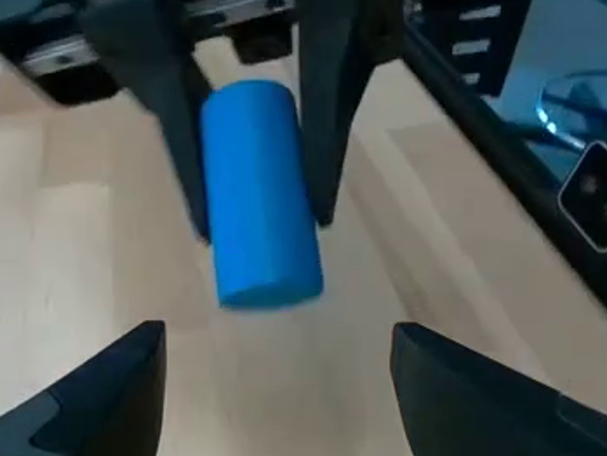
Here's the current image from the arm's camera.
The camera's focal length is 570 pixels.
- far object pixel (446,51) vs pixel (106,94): Pixel (446,51).
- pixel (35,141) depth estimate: 14.6 in.
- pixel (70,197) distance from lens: 12.9 in.
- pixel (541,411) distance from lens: 2.9 in.
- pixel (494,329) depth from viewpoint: 10.8 in.
